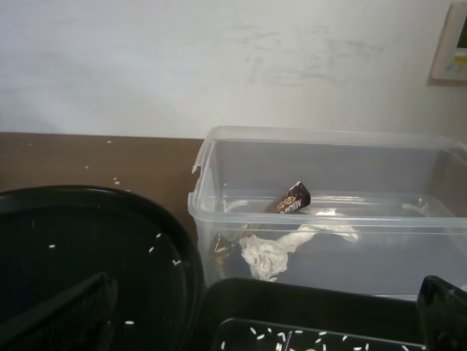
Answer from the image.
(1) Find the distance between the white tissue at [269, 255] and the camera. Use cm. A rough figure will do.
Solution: 27
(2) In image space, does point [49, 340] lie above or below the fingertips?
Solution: below
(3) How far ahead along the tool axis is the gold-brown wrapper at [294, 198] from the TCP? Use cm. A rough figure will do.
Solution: 27
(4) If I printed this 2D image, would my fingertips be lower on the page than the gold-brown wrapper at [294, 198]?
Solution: yes
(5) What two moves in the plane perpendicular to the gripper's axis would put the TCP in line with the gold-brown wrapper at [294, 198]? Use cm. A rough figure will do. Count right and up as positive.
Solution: [3, -12]
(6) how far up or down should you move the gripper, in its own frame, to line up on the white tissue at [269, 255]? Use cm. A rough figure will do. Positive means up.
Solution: -10
